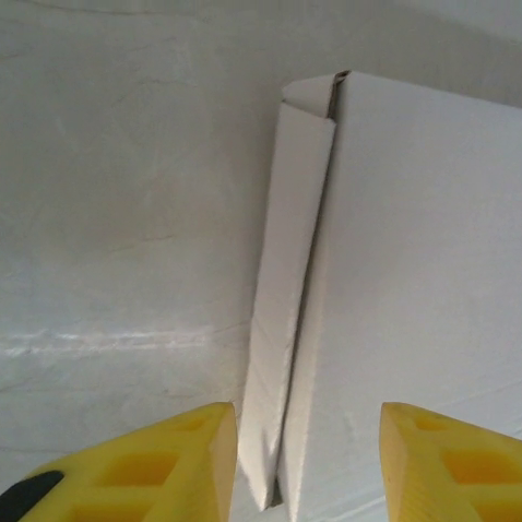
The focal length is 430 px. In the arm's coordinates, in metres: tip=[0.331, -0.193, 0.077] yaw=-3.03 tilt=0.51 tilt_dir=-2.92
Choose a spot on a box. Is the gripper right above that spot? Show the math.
Box: pixel (460, 250)
Going straight down, the gripper lands at: (220, 311)
Gap right in the image ≈ 0.067 m
Gap up in the image ≈ 0.021 m
Image right, in the arm's axes = (cos(yaw), sin(yaw)) = (cos(-3.03), sin(-3.03)) = (-0.994, -0.111)
Image up, in the arm's axes = (-sin(yaw), cos(yaw)) = (0.111, -0.994)
Move = gap right × image right + gap up × image up = 0.067 × (-0.994, -0.111) + 0.021 × (0.111, -0.994) = (-0.064, -0.028) m
Target = tip + move = (0.331, -0.193) + (-0.064, -0.028) = (0.267, -0.221) m
Distance to move = √((-0.064)² + (-0.028)²) = 0.070 m
Lined up (within 0.02 m)? 0.070 ≥ 0.02, so no
